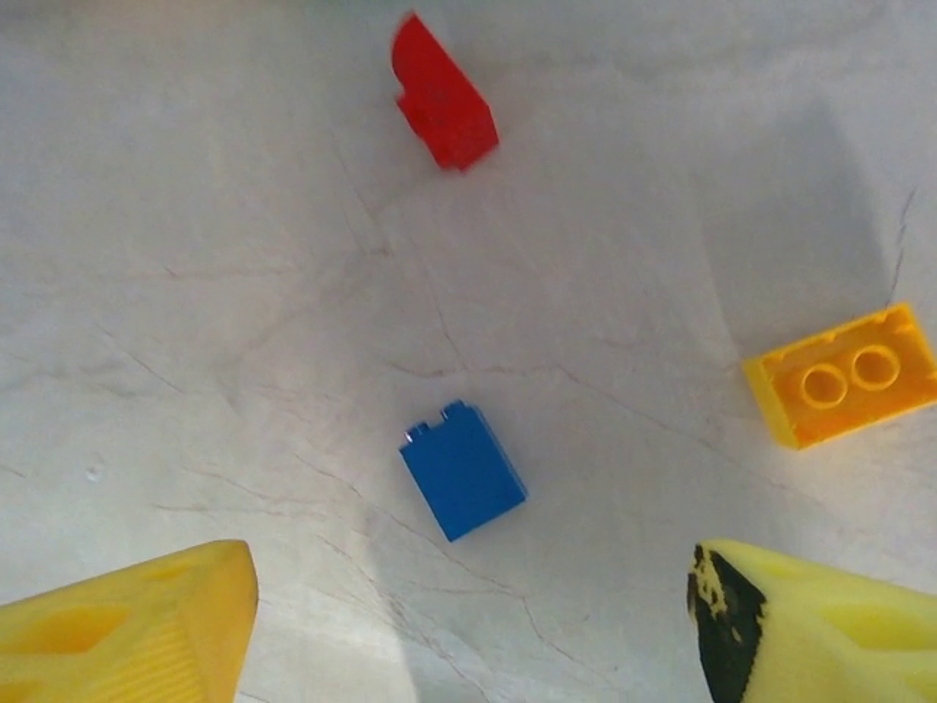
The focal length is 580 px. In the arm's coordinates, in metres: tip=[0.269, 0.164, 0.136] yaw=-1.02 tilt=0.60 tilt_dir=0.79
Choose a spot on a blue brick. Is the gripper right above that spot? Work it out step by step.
Blue brick: at (470, 484)
Going straight down, the gripper lands at: (520, 491)
Gap right in the picture ≈ -0.018 m
Gap up in the picture ≈ 0.003 m
Picture right, in the arm's axes = (cos(yaw), sin(yaw)) = (cos(-1.02), sin(-1.02)) = (0.523, -0.852)
Picture up, in the arm's axes = (-sin(yaw), cos(yaw)) = (0.852, 0.523)
Move = gap right · picture right + gap up · picture up = -0.018 · (0.523, -0.852) + 0.003 · (0.852, 0.523) = (-0.007, 0.017) m
Target = tip + move = (0.269, 0.164) + (-0.007, 0.017) = (0.262, 0.181) m
Distance to move = √((-0.007)² + 0.017²) = 0.018 m
Lined up (within 0.02 m)? 0.018 < 0.02, so yes
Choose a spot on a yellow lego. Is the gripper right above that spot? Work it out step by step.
Yellow lego: at (857, 374)
Going straight down, the gripper lands at: (520, 491)
Gap right in the picture ≈ 0.107 m
Gap up in the picture ≈ 0.036 m
Picture right, in the arm's axes = (cos(yaw), sin(yaw)) = (cos(-1.02), sin(-1.02)) = (0.523, -0.852)
Picture up, in the arm's axes = (-sin(yaw), cos(yaw)) = (0.852, 0.523)
Move = gap right · picture right + gap up · picture up = 0.107 · (0.523, -0.852) + 0.036 · (0.852, 0.523) = (0.087, -0.072) m
Target = tip + move = (0.269, 0.164) + (0.087, -0.072) = (0.356, 0.092) m
Distance to move = √(0.087² + (-0.072)²) = 0.113 m
Lined up (within 0.02 m)? 0.113 ≥ 0.02, so no
